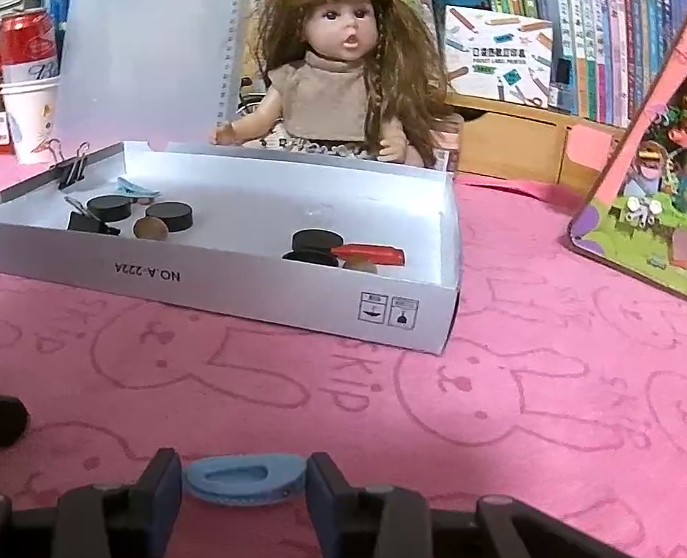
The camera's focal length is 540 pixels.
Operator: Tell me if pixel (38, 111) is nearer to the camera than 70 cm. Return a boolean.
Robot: True
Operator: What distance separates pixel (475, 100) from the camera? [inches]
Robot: 22 in
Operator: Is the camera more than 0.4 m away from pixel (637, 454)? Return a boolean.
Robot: False
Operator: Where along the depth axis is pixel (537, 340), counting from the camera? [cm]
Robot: 28 cm
